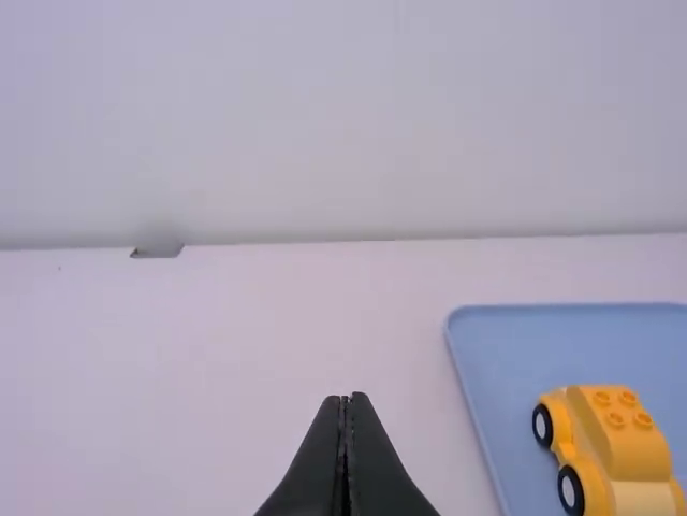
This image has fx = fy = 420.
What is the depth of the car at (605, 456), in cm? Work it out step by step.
Physical size ≈ 6.4 cm
Opposite edges: (558, 471), (665, 438)
Size in pixels = √((665 − 558)² + (471 − 438)²) = 112 px
Distance = focal length × physical size ÷ size in pixels = 420 × 6.4 ÷ 112 = 24.0 cm
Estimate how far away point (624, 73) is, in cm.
51.7
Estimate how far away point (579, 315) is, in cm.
43.3
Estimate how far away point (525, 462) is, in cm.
29.4
